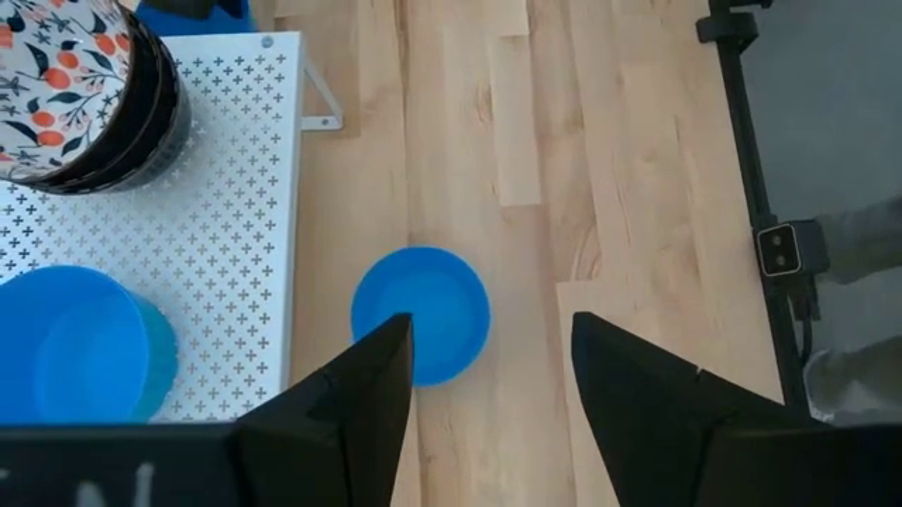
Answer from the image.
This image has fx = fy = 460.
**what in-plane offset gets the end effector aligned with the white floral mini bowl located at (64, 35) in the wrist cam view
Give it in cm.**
Left 25.6cm, up 9.0cm.

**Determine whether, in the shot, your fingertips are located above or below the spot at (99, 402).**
Above.

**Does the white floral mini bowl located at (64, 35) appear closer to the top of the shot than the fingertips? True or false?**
True.

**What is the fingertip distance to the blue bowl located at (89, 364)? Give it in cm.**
32.8cm.

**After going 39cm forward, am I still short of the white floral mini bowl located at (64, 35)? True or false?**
False.

